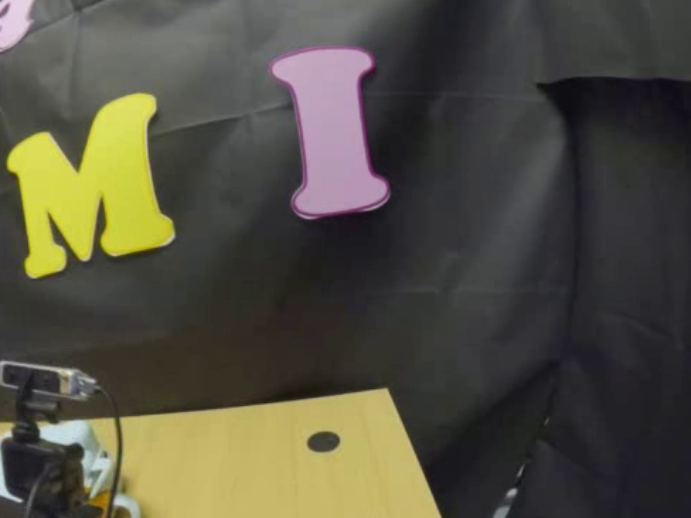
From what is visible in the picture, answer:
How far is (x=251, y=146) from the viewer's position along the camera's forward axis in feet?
2.377

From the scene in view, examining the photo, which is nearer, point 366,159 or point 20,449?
point 20,449

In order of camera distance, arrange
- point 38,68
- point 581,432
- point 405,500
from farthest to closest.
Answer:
point 581,432, point 38,68, point 405,500

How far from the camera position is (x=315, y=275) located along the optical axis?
0.785 metres

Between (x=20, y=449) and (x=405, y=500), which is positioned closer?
(x=20, y=449)

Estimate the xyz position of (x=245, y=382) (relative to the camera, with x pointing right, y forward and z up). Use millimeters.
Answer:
(-195, 818, -268)

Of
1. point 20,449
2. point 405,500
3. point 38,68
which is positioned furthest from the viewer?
point 38,68

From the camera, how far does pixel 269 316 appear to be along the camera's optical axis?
792 millimetres

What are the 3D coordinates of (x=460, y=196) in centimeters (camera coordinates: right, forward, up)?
(20.9, 79.5, 13.6)

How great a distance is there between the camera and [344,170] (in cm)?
74.2

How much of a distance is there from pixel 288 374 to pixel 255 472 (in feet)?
0.792

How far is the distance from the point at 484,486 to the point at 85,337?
102.2 cm

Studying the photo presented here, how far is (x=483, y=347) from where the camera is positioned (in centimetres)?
86.2

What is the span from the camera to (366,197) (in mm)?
754

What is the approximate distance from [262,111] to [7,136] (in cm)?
54.6

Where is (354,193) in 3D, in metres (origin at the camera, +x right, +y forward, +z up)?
(0.016, 0.750, 0.128)

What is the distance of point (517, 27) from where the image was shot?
74.9 cm

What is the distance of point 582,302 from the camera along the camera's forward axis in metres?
0.856

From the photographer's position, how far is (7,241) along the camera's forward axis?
0.741m

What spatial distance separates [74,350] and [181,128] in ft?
1.738

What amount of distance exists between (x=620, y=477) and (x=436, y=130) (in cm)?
87.6

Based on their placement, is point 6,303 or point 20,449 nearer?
point 20,449

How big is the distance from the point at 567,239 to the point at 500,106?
332 millimetres
